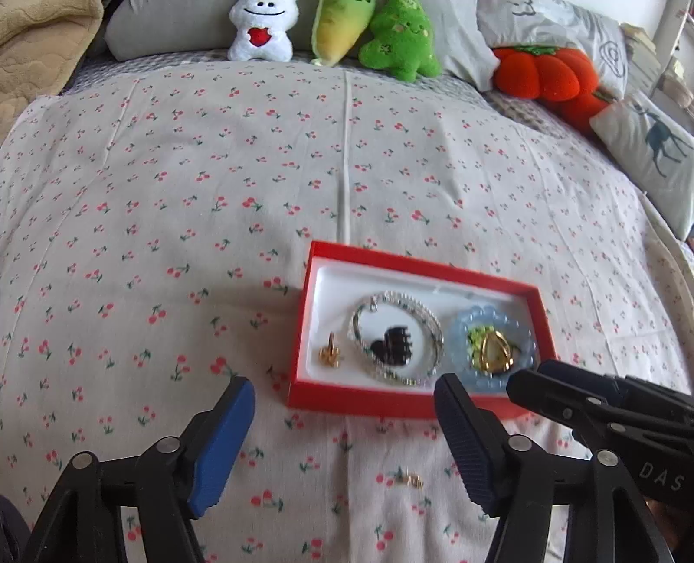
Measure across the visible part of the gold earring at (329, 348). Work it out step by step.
Real size ≈ 1.9 cm
Edge pixels: (329, 334), (329, 367)
Apparent size = 367 - 334 = 33 px
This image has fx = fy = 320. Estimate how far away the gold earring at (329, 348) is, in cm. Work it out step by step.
Distance from the camera = focal length × real size / apparent size = 320 × 1.9 / 33 = 18.4 cm
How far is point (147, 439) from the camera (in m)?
0.155
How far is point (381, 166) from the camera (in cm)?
33.9
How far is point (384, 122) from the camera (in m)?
0.361
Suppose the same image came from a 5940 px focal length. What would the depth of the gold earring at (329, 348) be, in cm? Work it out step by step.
Distance from the camera = focal length × real size / apparent size = 5940 × 1.9 / 33 = 342.0 cm
